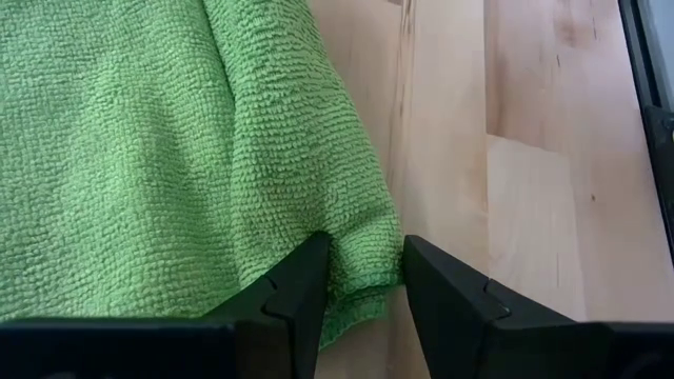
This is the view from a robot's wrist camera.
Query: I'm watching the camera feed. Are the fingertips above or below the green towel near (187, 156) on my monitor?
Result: below
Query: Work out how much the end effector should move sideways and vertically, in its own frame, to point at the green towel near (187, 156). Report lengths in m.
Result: left: 0.057, then up: 0.030
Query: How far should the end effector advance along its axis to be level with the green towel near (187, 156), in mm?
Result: 5
